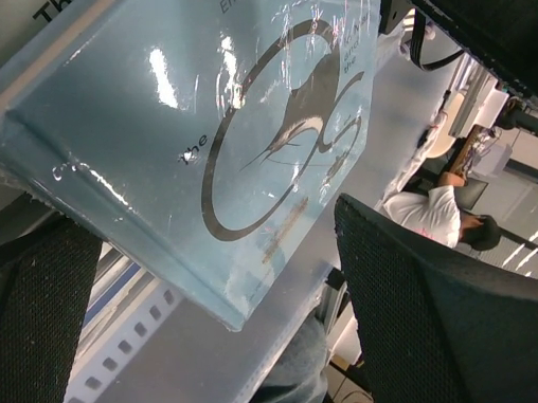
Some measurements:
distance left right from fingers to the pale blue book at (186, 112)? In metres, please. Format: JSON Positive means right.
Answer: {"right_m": -0.007}
